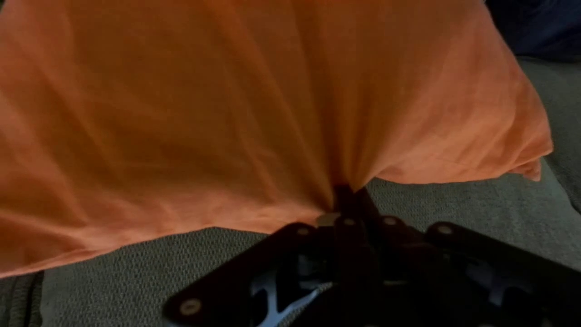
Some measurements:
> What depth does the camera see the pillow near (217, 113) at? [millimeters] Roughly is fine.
Looks like 160 millimeters.
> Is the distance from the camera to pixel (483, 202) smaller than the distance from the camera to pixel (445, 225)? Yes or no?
No
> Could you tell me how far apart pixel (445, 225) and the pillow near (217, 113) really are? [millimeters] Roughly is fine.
110 millimeters
